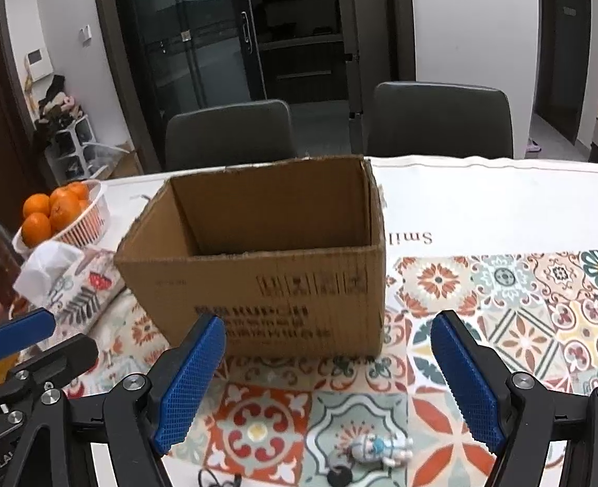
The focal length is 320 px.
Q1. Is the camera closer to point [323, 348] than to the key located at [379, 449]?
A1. Nope.

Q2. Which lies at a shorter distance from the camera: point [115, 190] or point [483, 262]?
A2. It's point [483, 262].

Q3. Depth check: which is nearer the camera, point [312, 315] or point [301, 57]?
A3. It's point [312, 315].

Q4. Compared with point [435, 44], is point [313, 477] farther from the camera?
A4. Nope.

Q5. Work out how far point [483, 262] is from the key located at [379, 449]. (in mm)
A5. That's roughly 278 millimeters.

